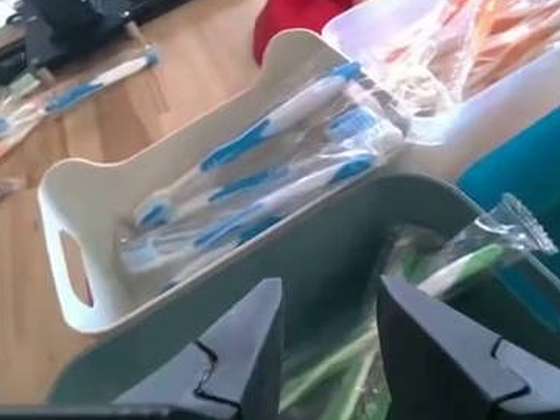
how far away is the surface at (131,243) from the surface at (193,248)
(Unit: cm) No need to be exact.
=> roughly 6 cm
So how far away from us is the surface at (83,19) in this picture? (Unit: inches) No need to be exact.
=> roughly 21 in
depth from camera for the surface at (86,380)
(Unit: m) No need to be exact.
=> roughly 0.22 m
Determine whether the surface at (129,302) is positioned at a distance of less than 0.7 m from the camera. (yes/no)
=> yes
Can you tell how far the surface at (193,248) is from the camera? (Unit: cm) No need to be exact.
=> roughly 29 cm
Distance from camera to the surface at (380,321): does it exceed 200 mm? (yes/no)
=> no
